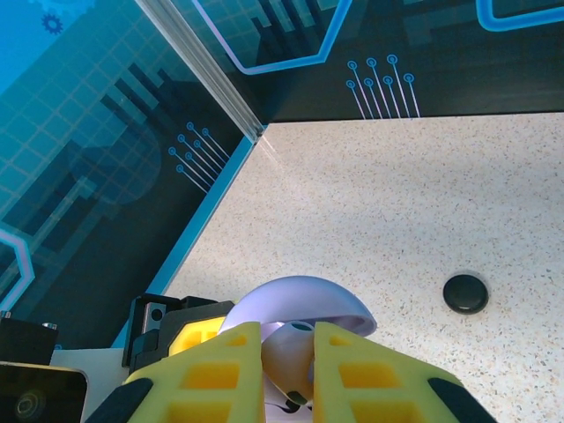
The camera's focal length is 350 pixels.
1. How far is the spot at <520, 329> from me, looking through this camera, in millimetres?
378 mm
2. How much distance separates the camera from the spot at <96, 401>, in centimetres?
14.0 cm
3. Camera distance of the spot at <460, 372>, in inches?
15.1 in
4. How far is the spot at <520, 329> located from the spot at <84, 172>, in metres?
0.712 m
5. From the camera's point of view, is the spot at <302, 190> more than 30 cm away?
yes
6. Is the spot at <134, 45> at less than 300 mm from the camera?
no
